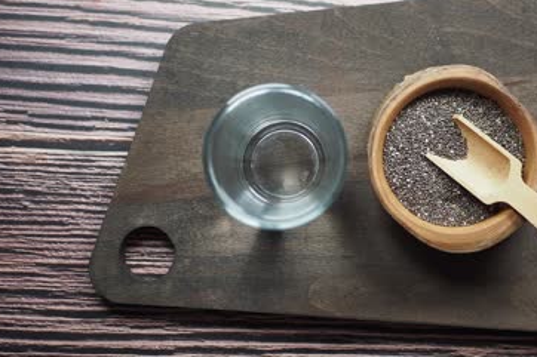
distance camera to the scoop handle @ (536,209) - 59.3 cm
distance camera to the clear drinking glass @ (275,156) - 64.5 cm
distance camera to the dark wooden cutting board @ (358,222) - 64.1 cm
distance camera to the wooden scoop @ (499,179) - 60.5 cm
